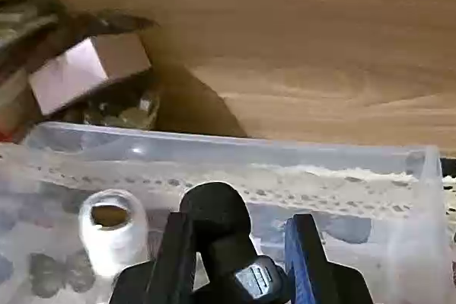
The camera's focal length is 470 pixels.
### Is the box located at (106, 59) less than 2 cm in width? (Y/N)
N.

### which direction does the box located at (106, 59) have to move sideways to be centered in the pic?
right

